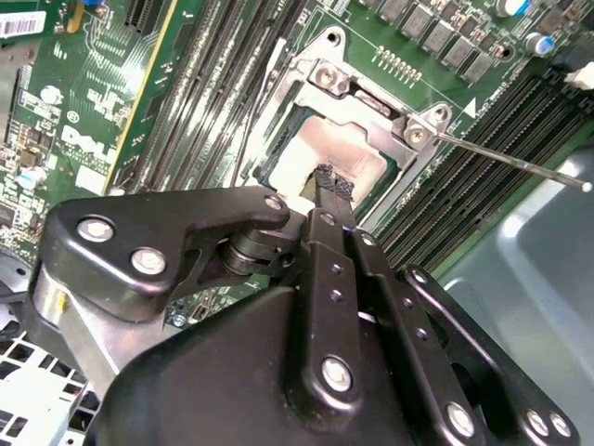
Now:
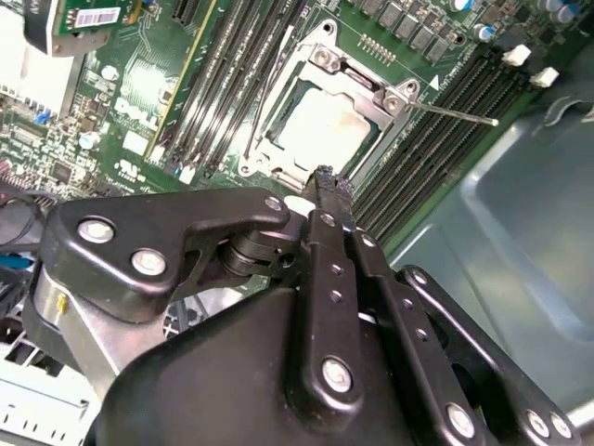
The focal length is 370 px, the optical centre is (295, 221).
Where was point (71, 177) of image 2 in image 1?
[15, 220]
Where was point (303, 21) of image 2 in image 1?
[301, 29]
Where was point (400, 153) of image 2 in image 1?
[424, 195]
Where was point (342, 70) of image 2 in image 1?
[352, 92]
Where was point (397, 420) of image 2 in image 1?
on the gripper
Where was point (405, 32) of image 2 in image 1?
[435, 43]
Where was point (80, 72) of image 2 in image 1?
[13, 94]
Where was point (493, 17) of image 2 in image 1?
[554, 24]
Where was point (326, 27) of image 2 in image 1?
[330, 37]
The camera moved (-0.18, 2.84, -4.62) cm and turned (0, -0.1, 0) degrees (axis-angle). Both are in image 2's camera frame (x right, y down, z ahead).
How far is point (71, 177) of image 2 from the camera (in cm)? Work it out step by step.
Match in image 1: (15, 220)
Lens distortion: small
With the camera's turn undone = (15, 220) rotated by (0, 0.1, 0) degrees = (16, 220)
Parallax in x = 16 − 71 = -55 px
Pixels from centre = 16 − 295 = -279 px
Depth = (focal length × move right − pixels from centre × move ahead) / parallax = (370 × (-0.18) − (-279) × (-4.62)) / (-55) = (-66.6 − 1288.98) / (-55) = -1355.58 / (-55) = 24.6 cm
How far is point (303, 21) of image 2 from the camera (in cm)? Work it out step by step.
Match in image 1: (301, 29)
Lens distortion: small
With the camera's turn undone = (301, 29) rotated by (0, 0.1, 0) degrees = (302, 29)
Parallax in y = 29 − 21 = 8 px, too small to triangulate
Estimated depth ≈ 18.9 cm
